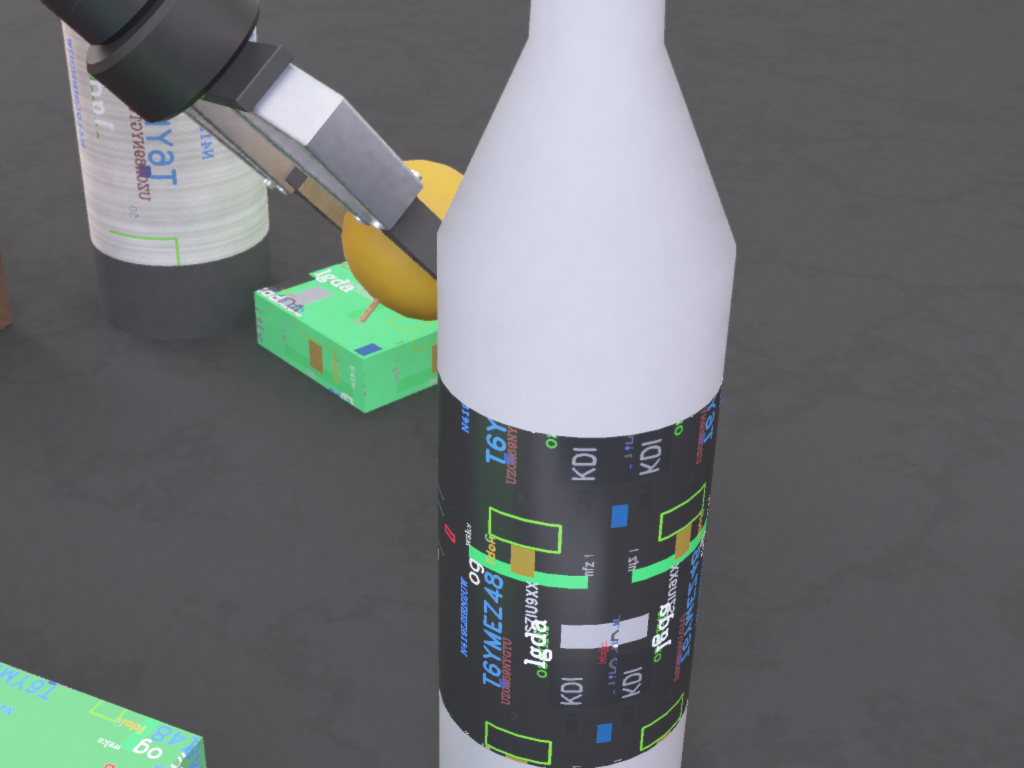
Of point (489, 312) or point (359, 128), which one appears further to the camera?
point (359, 128)

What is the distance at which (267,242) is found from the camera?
0.724 meters

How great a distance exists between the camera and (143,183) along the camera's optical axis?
2.183 ft

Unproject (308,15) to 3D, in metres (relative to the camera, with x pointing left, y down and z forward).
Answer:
(0.173, -0.312, 1.216)

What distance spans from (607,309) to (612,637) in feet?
0.323

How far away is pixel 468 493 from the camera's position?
37.4cm

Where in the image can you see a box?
(344, 344)

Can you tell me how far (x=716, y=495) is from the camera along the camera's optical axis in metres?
0.597

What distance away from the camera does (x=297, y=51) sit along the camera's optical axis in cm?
112.6

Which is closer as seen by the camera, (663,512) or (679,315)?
(679,315)

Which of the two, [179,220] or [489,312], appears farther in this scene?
[179,220]

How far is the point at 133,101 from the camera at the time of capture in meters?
0.475

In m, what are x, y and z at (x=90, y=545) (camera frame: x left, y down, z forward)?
(0.164, 0.063, 0.558)

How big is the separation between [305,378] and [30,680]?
12.43 inches

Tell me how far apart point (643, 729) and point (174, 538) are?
234 mm

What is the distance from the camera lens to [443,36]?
117.0cm

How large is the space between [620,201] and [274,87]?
0.544 feet

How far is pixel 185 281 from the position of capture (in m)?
0.691
